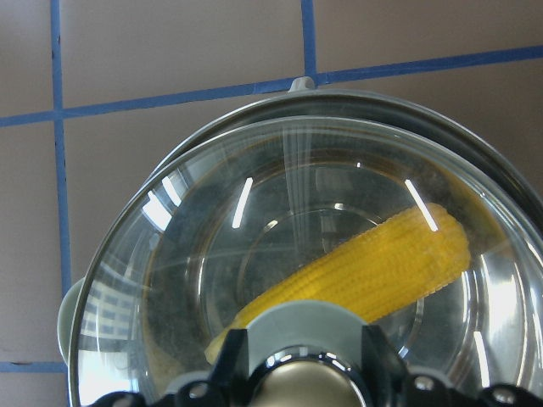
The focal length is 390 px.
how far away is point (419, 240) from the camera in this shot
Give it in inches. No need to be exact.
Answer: Approx. 9 inches
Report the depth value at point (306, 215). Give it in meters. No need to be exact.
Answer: Approx. 0.28 meters
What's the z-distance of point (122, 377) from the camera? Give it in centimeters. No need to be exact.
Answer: Approx. 22 centimeters
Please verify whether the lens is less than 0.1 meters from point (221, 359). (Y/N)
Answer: N
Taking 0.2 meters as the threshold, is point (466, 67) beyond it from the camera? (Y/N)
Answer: Y
